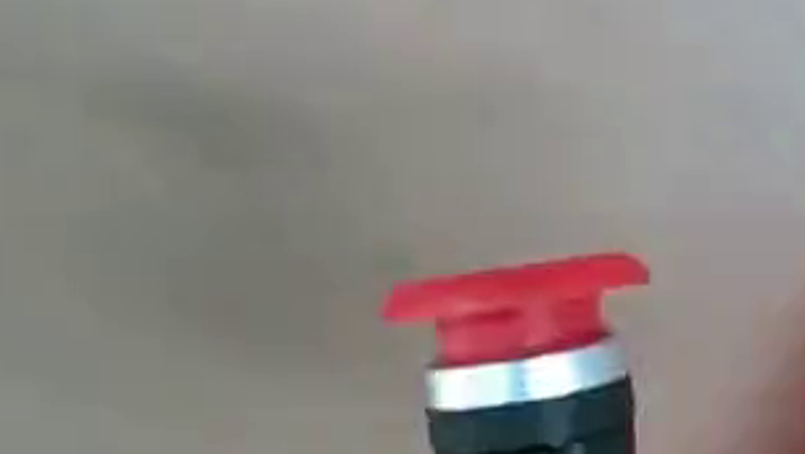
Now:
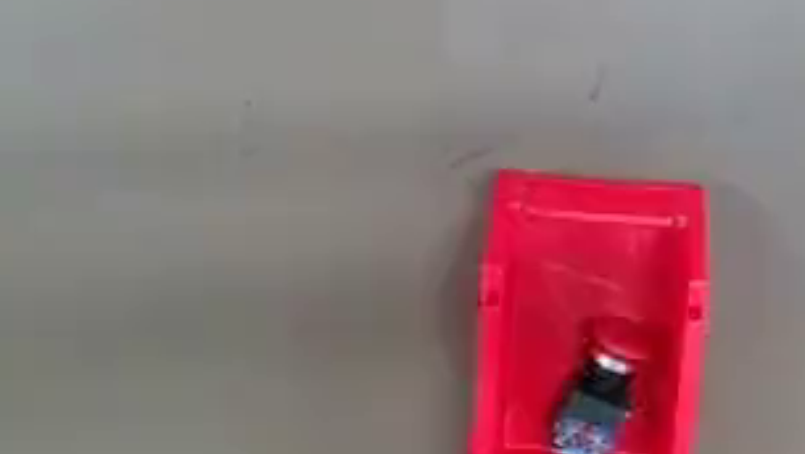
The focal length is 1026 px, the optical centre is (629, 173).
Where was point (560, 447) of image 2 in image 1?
out of view
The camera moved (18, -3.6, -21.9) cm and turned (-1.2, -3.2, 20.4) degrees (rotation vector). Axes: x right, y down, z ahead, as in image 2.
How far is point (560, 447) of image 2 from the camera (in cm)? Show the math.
Same point in image 1: out of view, so can't triangulate
Estimated depth ≈ 57.2 cm
